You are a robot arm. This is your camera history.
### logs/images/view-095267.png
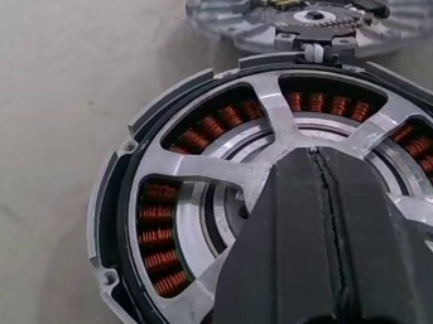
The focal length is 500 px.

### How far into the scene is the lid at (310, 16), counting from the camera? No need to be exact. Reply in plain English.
The lid at (310, 16) appears at a camera distance of 0.17 m.

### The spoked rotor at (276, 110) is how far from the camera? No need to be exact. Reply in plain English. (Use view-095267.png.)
The camera sees the spoked rotor at (276, 110) at a depth of 0.13 m.

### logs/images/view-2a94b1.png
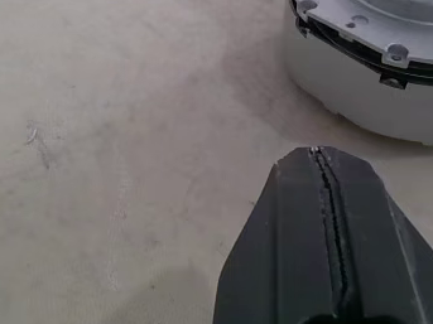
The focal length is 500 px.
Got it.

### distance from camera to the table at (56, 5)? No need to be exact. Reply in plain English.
The distance from the camera to the table at (56, 5) comes out to 0.20 m.

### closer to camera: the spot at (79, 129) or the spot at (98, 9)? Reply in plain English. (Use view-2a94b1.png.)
The spot at (79, 129) and the spot at (98, 9) differ in depth, and the closer of them is the spot at (79, 129).

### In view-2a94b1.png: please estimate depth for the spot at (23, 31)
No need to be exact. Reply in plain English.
The camera depth at the spot at (23, 31) is 0.19 m.

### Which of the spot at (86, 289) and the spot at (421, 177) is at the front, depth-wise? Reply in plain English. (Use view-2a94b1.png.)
Measured from the camera, the closer of the spot at (86, 289) and the spot at (421, 177) is the spot at (86, 289).

